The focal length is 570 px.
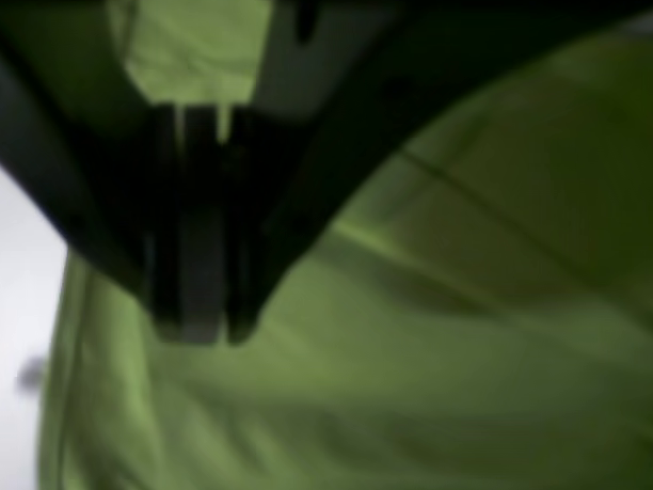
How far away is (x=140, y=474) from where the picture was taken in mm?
162

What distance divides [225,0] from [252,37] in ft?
0.050

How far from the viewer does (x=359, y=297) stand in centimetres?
15.4

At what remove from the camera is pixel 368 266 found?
6.05 inches

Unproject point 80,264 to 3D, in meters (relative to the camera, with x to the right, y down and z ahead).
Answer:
(-0.077, 0.006, 0.170)

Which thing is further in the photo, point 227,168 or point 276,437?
point 276,437

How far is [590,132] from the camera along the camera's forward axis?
148mm

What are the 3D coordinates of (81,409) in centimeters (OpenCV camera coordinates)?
(-7.5, 5.2, 16.6)

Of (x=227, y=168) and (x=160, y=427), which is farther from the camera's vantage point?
(x=160, y=427)

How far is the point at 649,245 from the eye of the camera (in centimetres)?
14.4

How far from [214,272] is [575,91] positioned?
0.098 m

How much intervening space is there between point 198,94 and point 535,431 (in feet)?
0.401

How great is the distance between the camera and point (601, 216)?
146 mm

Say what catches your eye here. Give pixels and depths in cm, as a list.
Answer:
- T-shirt (464,397): 14.8 cm
- fabric (192,2): 17.0 cm

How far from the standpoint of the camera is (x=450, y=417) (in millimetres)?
148

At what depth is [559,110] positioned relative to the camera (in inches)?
5.86
